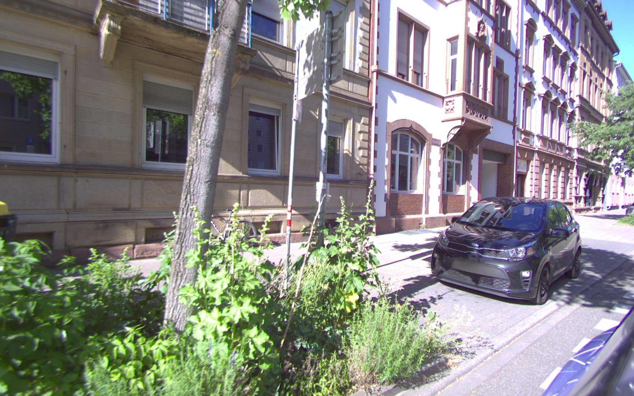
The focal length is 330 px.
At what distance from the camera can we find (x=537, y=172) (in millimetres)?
20281

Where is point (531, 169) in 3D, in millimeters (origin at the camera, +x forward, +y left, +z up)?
(20231, -12956, 1628)

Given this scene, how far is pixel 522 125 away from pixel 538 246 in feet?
55.6

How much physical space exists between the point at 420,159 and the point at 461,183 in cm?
359

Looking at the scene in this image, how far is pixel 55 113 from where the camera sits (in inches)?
224

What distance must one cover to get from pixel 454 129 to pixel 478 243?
934 centimetres

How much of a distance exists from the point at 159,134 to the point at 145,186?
491 cm

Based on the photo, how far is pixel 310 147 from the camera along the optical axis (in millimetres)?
9057

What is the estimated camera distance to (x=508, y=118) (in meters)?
17.4

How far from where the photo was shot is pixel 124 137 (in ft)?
37.4

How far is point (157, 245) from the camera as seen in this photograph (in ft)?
21.4

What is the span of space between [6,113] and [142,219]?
6.89 m

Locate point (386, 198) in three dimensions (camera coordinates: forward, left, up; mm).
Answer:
(11256, -2323, -20)

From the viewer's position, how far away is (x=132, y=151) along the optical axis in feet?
38.0

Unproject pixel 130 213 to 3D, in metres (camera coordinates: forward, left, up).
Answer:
(6.25, 3.52, -0.28)

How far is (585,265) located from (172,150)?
10.9 metres

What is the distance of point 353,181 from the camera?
397 inches

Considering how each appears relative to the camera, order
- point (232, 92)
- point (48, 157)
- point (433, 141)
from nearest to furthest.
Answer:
point (232, 92)
point (48, 157)
point (433, 141)

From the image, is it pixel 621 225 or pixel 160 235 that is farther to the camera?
pixel 621 225

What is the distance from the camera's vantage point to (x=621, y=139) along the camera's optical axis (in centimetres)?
1750

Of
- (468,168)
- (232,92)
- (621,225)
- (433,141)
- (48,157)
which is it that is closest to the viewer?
(232,92)

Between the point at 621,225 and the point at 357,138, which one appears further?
the point at 621,225

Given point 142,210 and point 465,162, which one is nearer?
point 142,210
